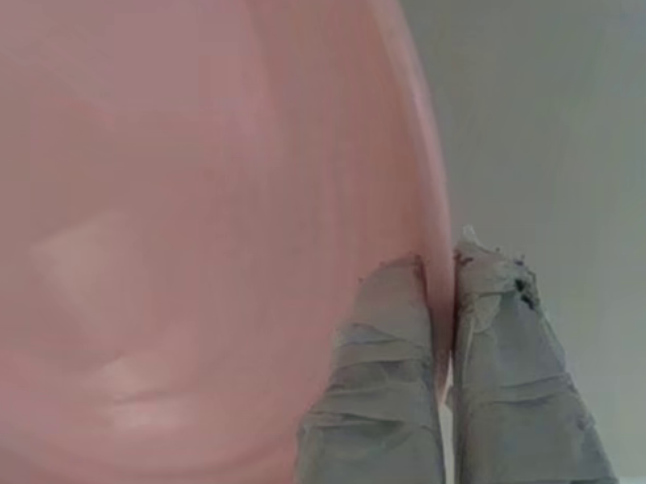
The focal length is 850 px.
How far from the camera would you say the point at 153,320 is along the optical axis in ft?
0.670

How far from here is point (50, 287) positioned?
0.211 m

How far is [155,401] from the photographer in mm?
211

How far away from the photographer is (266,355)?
0.632 feet

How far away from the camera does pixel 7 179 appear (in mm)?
203

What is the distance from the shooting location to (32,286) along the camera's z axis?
213 mm

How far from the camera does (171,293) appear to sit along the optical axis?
199 mm

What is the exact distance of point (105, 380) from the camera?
21.5cm

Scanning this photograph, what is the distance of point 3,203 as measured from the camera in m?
0.205
